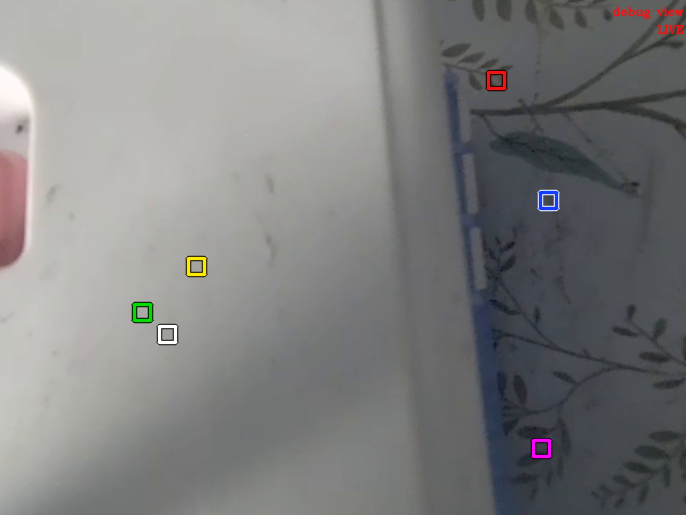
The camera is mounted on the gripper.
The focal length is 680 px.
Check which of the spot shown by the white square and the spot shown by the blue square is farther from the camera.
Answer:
spot shown by the blue square
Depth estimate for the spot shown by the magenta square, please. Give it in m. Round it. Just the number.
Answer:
0.20
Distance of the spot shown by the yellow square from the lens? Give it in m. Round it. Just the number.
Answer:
0.08
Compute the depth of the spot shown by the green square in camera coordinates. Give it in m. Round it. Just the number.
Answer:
0.08
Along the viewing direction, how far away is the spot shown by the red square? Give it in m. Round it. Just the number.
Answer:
0.23
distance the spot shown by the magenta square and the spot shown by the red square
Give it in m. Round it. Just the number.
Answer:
0.10
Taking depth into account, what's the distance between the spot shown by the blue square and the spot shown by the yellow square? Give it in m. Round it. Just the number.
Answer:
0.15
